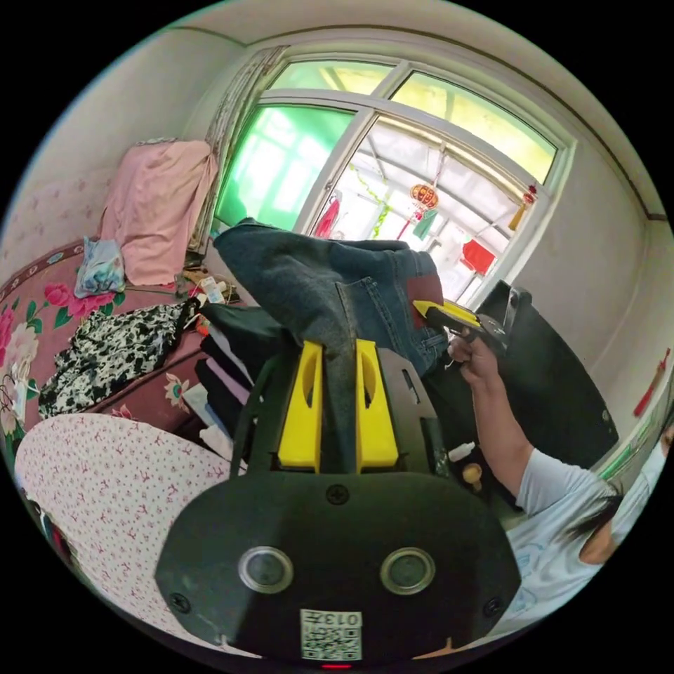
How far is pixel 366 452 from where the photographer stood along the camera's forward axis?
0.063 meters

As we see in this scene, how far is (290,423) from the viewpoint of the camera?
0.235 feet

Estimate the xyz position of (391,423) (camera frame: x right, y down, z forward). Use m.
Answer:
(0.020, 0.032, 0.073)

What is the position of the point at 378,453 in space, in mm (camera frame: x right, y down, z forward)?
(14, 39, 62)

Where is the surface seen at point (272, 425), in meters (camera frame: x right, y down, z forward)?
(-0.026, 0.032, 0.070)

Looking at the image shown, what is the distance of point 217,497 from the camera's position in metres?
0.041

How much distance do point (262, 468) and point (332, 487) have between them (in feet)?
0.083

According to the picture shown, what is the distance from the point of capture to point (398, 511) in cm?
4.1

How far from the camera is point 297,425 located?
0.071m

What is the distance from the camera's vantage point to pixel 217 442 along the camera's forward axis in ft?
1.046

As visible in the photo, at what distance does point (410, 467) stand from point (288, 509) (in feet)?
0.136

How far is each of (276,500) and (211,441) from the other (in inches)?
15.61

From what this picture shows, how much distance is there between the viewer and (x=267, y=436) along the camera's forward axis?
0.216ft

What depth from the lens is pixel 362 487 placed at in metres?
0.047

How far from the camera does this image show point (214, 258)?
1566mm
